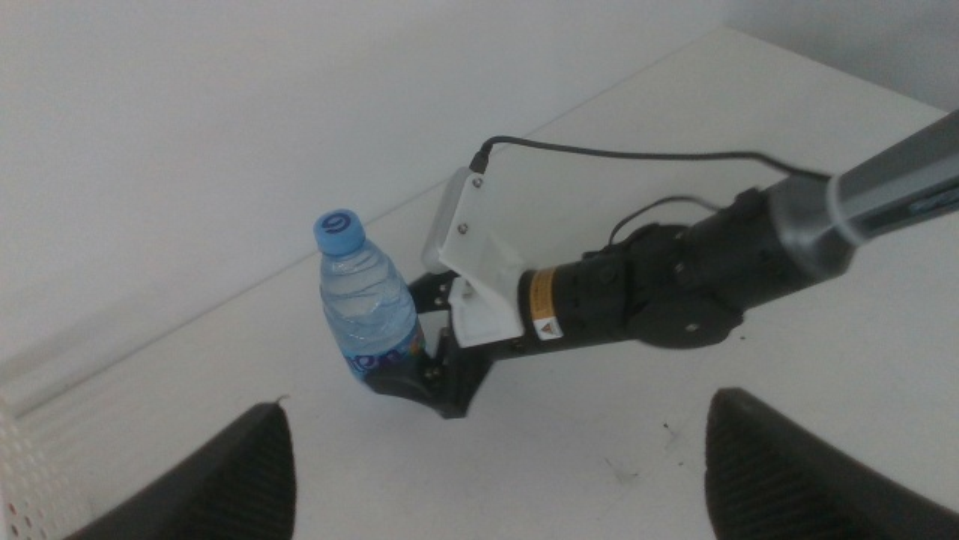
Are my finger tips less than 20 centimeters off from the bottle located at <364, 306>? Reply YES or NO. NO
